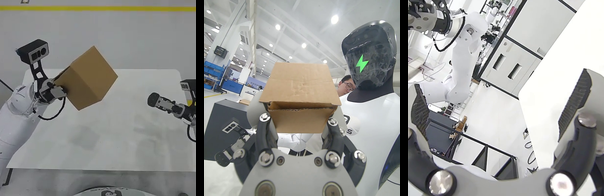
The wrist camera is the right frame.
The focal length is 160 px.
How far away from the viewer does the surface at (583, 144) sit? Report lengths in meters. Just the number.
0.072
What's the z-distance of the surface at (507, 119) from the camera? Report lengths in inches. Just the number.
100.8
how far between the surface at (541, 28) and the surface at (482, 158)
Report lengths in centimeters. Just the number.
126.4
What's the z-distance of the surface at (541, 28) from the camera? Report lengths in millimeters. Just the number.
976
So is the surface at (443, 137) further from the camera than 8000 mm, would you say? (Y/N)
N
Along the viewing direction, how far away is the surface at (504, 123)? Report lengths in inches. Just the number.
103.4
